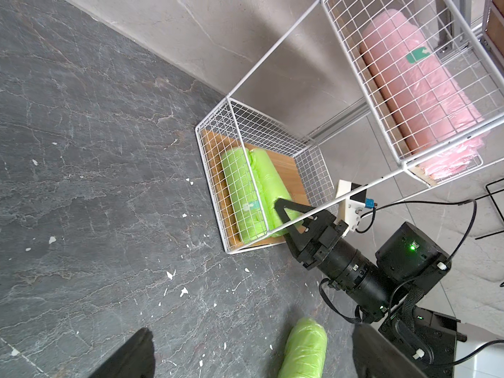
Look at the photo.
hand move to the outermost pink roll seen at 434,111 (mm) = right by 150; up by 63; forward by 152
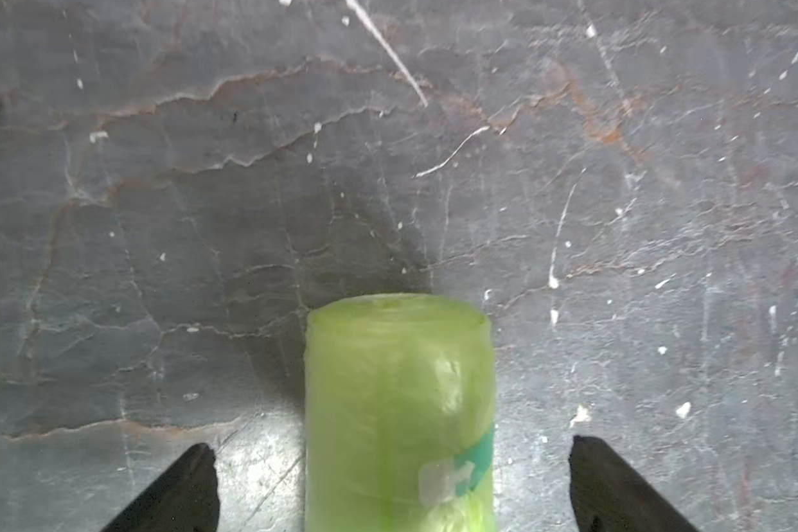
hand move to the green roll seen at 399,376 (mm) = right by 1; up by 14; forward by 12
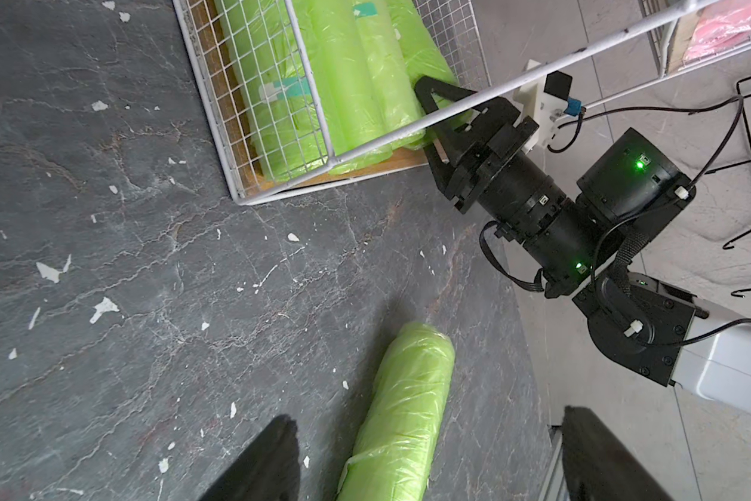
hand move to the light green roll seen at 372,17 (mm) = left by 47; up by 74; forward by 283
